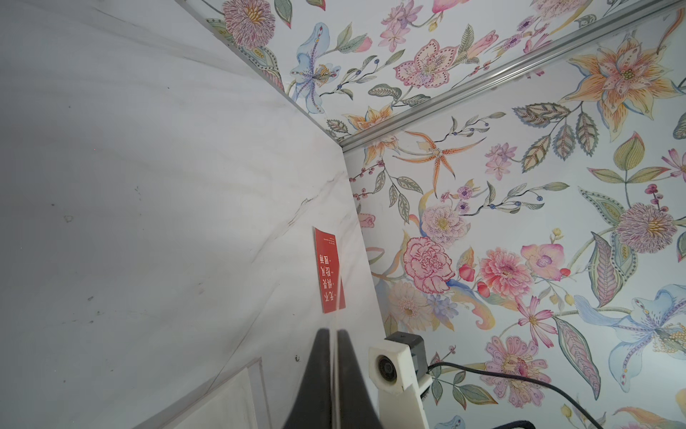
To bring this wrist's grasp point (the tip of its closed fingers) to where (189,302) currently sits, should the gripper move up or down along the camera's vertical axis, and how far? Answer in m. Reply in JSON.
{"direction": "down", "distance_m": 0.028}

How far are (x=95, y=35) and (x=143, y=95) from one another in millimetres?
50

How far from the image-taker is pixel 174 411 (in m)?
0.183

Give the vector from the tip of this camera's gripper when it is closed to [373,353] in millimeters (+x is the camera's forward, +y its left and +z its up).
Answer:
(110, -29, -64)

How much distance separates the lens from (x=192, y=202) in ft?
0.805

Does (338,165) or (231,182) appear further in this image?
(338,165)

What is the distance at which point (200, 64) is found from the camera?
1.027ft

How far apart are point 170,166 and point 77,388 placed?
0.551 feet

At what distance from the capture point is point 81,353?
149mm

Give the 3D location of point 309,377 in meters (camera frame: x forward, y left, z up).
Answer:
(0.070, 0.009, -0.046)

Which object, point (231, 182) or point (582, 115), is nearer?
point (231, 182)

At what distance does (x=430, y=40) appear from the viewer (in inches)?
21.02

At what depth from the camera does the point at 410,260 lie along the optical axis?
2.373ft

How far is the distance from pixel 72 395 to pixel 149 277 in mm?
73

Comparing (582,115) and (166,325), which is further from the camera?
(582,115)

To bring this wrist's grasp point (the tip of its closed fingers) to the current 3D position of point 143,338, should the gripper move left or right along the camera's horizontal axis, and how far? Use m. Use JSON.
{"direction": "left", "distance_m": 0.146}

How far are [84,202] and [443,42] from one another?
0.660 metres

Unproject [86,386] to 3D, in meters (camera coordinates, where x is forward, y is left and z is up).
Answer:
(0.147, 0.155, -0.102)

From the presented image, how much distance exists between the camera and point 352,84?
1.994 feet

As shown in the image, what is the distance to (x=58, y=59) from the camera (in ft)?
0.590

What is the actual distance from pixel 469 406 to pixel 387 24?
0.873 meters

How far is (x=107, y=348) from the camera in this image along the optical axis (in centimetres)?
16.0

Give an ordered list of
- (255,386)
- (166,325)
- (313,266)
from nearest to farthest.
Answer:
(166,325), (255,386), (313,266)

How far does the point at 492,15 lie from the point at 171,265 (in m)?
0.704

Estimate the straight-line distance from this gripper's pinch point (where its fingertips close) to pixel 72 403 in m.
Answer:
0.173

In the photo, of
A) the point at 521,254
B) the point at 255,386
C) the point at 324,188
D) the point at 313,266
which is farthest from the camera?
the point at 521,254

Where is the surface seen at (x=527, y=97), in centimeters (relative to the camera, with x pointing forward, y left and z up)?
(64.9, -50.8, 28.3)
